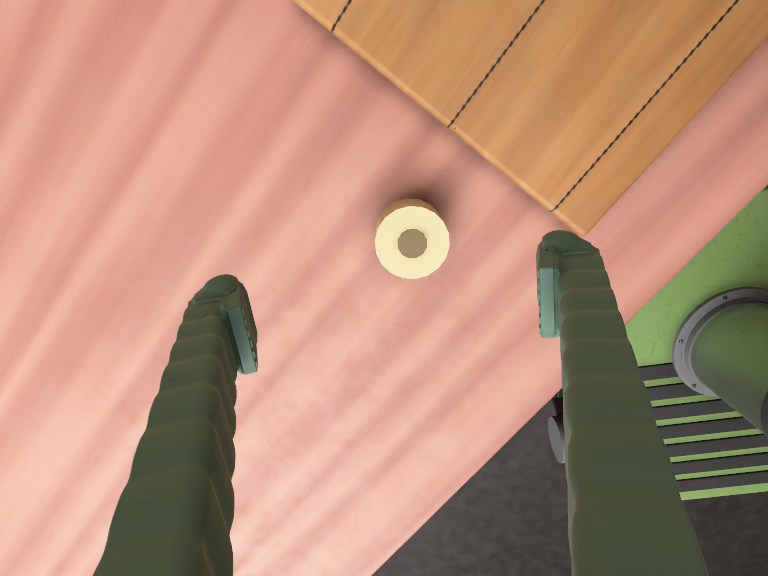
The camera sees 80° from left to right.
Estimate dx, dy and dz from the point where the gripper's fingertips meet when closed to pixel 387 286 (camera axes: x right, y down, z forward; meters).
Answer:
(0.000, -0.003, 0.259)

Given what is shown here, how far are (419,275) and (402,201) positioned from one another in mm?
75

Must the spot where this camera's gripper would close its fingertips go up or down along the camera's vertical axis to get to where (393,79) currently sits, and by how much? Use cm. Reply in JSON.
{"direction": "up", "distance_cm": 18.7}

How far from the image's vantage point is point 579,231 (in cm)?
45.5

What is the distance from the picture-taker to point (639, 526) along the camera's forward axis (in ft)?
0.236

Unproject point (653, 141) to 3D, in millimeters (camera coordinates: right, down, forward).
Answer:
(248, -135, 425)

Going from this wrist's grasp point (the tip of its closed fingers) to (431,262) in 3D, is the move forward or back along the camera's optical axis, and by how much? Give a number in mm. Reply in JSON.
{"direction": "forward", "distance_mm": 202}

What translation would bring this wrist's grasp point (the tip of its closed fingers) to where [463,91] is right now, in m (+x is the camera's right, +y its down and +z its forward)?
(0.067, -0.176, 0.178)

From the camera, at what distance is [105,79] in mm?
426

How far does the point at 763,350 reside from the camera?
624 millimetres

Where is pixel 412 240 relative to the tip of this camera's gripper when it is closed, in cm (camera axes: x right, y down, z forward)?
(2.2, -4.5, 19.3)

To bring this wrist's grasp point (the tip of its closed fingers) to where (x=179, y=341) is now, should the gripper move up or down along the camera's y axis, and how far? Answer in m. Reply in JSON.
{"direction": "down", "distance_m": 0.019}

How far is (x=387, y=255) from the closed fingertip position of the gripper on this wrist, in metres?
0.203

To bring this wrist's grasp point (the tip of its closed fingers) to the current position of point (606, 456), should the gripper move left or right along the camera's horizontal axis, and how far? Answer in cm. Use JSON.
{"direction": "right", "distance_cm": 3.8}

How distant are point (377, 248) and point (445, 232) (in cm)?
6.5

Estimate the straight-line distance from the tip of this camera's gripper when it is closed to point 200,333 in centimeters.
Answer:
9.5

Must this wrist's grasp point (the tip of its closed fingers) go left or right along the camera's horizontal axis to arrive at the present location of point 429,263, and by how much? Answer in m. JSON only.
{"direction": "right", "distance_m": 0.039}

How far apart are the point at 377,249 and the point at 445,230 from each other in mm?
65

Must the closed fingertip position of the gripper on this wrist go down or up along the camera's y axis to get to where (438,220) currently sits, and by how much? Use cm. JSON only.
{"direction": "up", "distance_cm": 6.3}

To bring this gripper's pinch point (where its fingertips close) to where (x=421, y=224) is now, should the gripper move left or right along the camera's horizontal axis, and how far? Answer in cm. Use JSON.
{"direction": "right", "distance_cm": 3.0}
